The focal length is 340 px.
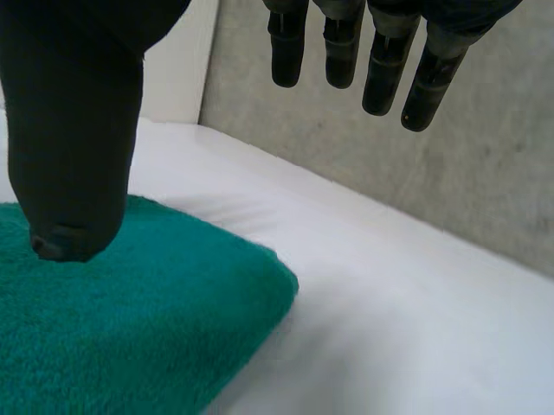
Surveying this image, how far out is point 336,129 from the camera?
692 millimetres

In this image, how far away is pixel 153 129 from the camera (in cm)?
73.2

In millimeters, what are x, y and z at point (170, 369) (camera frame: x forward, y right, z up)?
(181, -55, -88)

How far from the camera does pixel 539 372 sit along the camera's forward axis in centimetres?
28.4

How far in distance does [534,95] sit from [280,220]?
1.358ft

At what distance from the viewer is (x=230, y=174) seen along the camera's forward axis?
566mm

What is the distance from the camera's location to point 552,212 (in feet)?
1.628

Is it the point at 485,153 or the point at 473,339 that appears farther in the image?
the point at 485,153

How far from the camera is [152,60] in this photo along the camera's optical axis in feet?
2.468

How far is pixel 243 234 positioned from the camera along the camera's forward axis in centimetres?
37.6

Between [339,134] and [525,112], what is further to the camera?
[339,134]

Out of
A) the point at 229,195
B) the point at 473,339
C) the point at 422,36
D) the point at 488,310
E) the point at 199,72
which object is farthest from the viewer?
the point at 199,72

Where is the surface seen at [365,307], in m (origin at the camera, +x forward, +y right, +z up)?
(0.305, 0.082, -0.092)

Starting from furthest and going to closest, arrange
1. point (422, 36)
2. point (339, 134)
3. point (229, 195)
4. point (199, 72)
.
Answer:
point (199, 72), point (339, 134), point (422, 36), point (229, 195)

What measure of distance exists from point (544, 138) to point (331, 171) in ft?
1.162

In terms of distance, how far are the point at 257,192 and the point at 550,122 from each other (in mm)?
434

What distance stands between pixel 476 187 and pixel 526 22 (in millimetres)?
244

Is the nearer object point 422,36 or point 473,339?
point 473,339

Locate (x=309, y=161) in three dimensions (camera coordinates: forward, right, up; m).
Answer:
(0.742, 0.077, 0.094)

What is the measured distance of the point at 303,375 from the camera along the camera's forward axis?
0.219m

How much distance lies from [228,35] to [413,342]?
2.620ft

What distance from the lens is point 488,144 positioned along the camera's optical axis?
1.752ft

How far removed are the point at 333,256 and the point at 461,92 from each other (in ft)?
1.231
